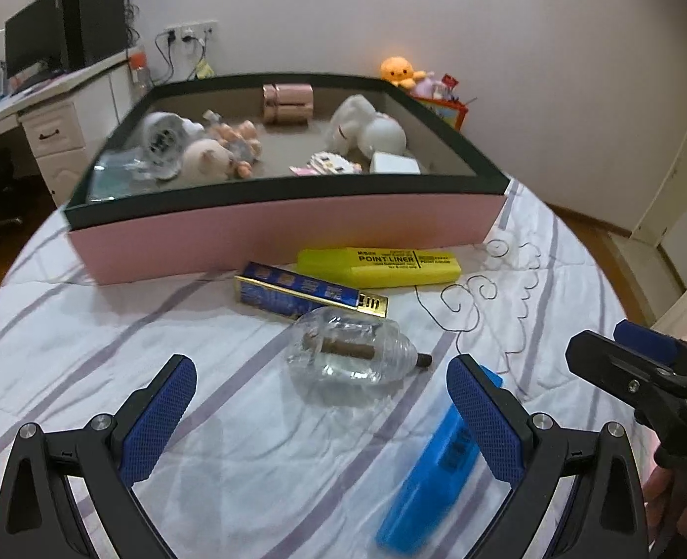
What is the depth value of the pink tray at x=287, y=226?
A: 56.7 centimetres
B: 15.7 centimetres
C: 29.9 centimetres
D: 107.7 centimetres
B

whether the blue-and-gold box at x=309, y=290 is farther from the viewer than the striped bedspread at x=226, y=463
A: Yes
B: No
A

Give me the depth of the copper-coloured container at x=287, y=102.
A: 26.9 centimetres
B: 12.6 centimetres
A

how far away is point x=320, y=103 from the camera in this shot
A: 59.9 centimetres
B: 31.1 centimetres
B

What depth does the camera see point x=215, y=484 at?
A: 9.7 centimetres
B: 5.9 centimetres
A

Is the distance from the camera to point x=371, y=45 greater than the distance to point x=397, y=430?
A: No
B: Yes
B

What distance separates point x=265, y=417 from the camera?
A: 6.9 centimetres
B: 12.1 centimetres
B

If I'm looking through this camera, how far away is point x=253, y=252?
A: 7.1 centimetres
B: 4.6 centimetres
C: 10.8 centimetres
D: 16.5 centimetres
D

